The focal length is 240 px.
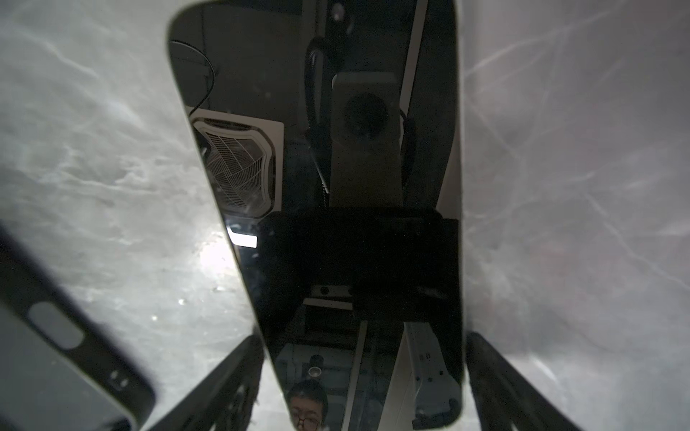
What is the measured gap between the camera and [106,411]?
10.5 centimetres

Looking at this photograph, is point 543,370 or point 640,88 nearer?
point 640,88

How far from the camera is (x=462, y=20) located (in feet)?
0.207

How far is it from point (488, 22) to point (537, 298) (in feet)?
0.287

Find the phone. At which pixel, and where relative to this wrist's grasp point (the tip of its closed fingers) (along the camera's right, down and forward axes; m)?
(336, 186), offset (-0.006, -0.057, -0.019)

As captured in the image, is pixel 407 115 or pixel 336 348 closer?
pixel 407 115

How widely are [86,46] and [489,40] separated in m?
0.109

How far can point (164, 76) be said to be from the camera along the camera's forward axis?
6.7 cm

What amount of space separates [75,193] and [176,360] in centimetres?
6.8

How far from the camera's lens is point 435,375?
9.2cm

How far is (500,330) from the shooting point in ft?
0.306

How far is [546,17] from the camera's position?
0.063 m

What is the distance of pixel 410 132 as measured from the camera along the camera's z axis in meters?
0.071

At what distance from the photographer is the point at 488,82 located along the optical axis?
68mm

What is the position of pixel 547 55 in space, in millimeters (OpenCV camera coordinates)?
(51, -39, 66)

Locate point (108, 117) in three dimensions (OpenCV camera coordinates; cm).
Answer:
(-7.4, -2.5, 7.0)

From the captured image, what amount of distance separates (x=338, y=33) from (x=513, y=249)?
3.29 inches
